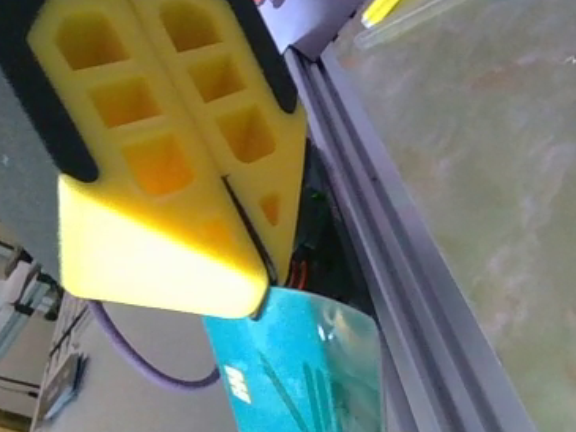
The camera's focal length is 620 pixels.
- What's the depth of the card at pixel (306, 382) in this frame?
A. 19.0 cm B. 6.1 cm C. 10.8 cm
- C
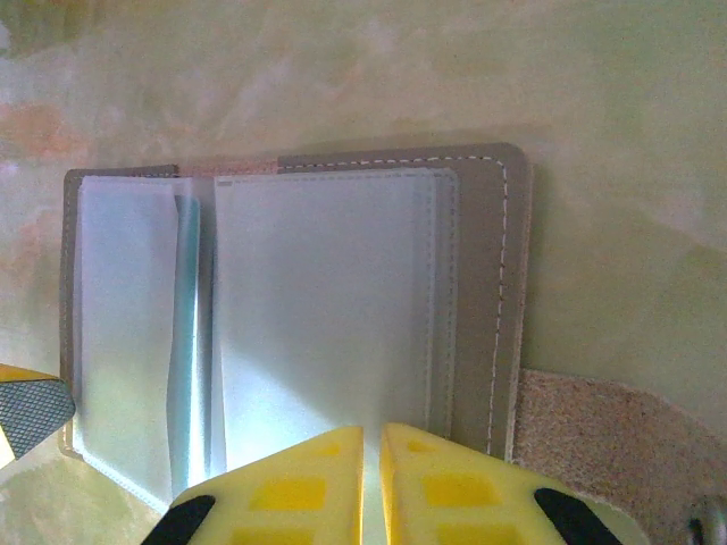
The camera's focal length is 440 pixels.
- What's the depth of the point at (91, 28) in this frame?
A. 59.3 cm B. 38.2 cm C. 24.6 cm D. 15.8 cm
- D
